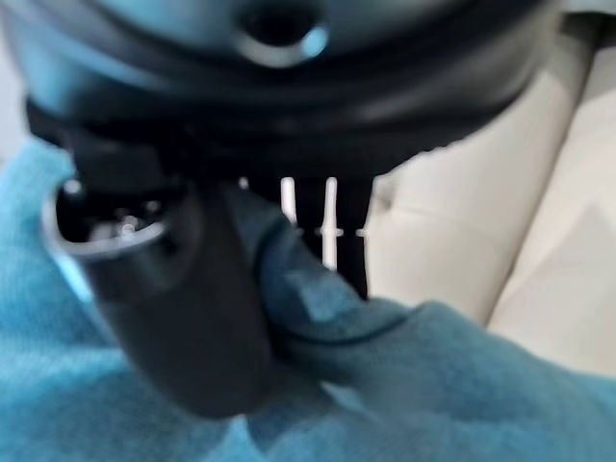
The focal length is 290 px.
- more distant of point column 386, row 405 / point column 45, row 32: point column 386, row 405
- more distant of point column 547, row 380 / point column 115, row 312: point column 547, row 380
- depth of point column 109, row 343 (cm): 8.4
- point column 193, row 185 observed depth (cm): 6.6
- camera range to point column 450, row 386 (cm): 8.3
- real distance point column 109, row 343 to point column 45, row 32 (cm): 7.7
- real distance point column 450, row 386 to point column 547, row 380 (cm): 3.1
